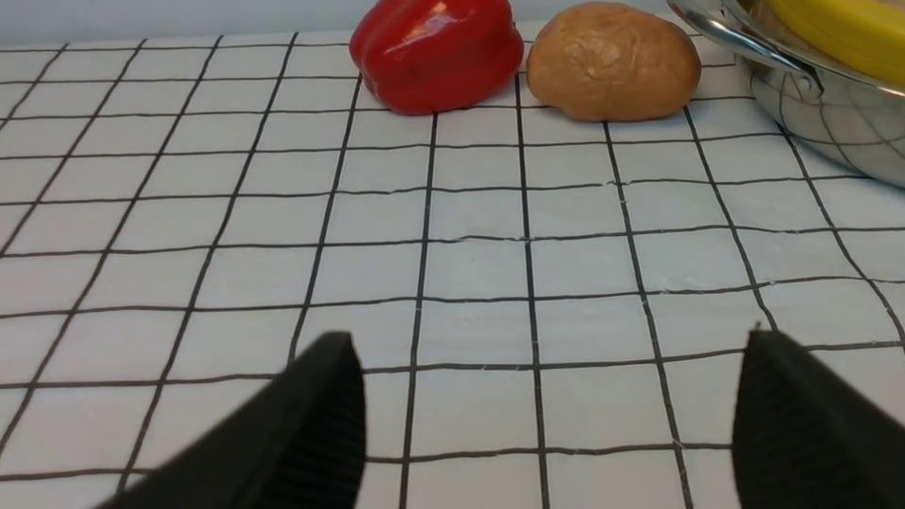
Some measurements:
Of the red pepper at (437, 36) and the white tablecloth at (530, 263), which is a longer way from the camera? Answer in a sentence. In terms of distance to the camera, between the red pepper at (437, 36) and the white tablecloth at (530, 263) the larger belongs to the red pepper.
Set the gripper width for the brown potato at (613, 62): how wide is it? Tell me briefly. Edge to edge, the brown potato at (613, 62) spans 6.2 cm.
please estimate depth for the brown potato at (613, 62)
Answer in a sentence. From the lens, the brown potato at (613, 62) is about 43.3 cm away.
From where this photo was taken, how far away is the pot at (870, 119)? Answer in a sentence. The z-distance from the camera to the pot at (870, 119) is 39.9 cm.
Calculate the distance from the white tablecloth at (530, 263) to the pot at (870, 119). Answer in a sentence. The real-world distance between the white tablecloth at (530, 263) and the pot at (870, 119) is approximately 17.3 cm.
